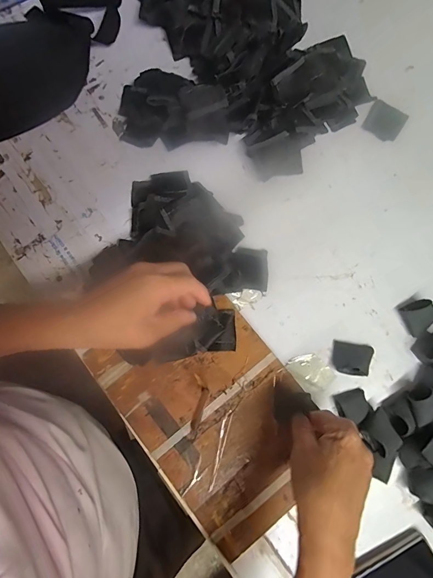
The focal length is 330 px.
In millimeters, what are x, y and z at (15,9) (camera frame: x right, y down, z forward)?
(-304, -422, 499)

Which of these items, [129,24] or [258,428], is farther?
[129,24]

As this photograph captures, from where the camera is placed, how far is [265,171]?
440 millimetres

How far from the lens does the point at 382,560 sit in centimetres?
35.1

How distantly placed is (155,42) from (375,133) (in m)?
0.340

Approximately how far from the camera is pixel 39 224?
430mm

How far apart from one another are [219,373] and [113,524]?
0.185 meters

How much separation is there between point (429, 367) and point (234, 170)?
34.2 centimetres

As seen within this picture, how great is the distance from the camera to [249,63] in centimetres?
41.2

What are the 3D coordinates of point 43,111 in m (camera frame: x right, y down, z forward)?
(-0.237, -0.243, 0.450)

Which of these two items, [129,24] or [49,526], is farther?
[129,24]

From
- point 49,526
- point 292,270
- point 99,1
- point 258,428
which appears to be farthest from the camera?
point 99,1

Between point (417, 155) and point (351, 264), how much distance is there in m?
0.190

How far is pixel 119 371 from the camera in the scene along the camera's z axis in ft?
1.262

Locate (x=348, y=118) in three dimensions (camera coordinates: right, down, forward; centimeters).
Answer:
(18.1, -23.3, 45.1)

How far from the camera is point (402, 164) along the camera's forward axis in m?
0.453

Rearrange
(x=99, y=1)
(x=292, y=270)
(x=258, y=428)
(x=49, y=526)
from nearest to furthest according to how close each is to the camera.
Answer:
1. (x=49, y=526)
2. (x=258, y=428)
3. (x=292, y=270)
4. (x=99, y=1)

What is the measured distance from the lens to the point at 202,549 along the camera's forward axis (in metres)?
1.025

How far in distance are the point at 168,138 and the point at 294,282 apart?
0.819 ft

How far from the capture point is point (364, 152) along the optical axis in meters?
0.450

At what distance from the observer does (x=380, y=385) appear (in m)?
0.393

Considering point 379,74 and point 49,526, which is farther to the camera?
point 379,74

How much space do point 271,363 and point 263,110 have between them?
32.5 centimetres
